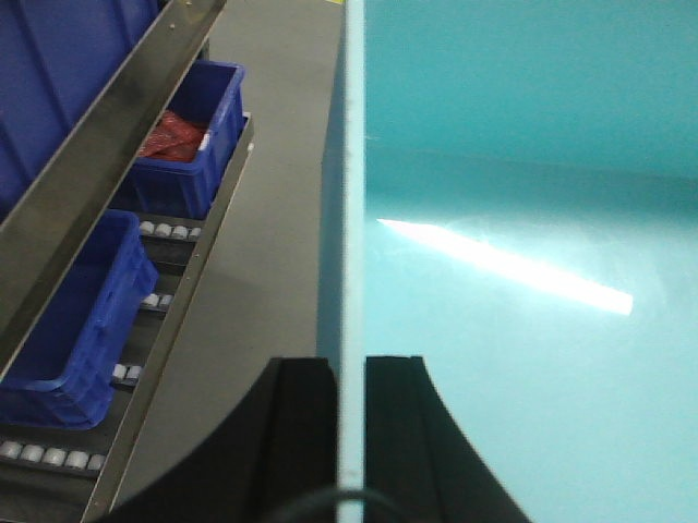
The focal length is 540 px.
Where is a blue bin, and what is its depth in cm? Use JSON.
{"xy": [57, 386], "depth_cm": 75.4}
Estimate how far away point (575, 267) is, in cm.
22.8
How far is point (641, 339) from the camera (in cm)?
22.3
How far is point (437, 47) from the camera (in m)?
0.231
